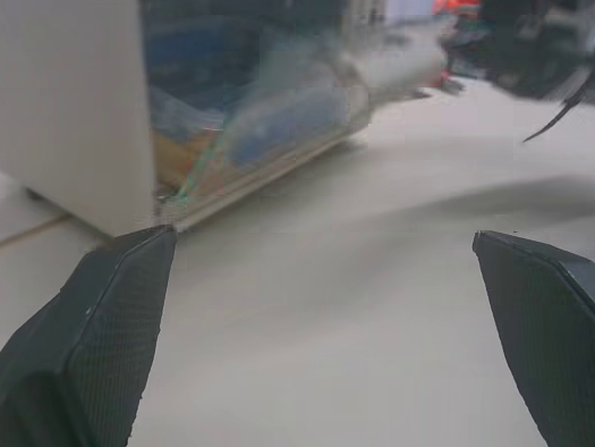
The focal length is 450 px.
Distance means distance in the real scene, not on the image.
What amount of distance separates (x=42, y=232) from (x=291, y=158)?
0.600 feet

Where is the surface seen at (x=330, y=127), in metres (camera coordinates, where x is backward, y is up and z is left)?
(-0.375, 0.081, -0.028)

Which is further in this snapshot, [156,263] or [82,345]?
[156,263]

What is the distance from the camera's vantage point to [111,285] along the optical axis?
6.8 centimetres

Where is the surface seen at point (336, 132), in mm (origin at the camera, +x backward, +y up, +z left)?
(-387, 79, -33)

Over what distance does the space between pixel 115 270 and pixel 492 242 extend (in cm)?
7.5

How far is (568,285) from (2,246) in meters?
0.313

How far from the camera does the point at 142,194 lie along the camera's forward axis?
0.805 ft

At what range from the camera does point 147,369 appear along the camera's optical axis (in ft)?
0.277

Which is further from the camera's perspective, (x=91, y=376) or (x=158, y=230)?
(x=158, y=230)

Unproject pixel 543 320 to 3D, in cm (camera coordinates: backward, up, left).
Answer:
(-7.5, -1.6, -4.2)

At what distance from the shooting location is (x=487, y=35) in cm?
32.6

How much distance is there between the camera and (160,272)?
0.296 ft

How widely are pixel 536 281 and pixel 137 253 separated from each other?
0.071 meters

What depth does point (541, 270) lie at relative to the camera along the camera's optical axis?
7.7cm

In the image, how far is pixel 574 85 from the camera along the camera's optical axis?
329 millimetres

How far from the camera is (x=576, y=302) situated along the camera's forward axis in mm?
68

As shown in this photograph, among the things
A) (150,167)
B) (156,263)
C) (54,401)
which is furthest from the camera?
(150,167)

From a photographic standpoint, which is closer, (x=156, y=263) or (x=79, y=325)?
(x=79, y=325)

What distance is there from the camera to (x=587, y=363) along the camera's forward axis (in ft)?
0.215

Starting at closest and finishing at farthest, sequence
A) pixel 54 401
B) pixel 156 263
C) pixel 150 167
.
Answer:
pixel 54 401 → pixel 156 263 → pixel 150 167

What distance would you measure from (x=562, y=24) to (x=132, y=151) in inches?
11.25

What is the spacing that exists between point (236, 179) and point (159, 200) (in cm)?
6.1
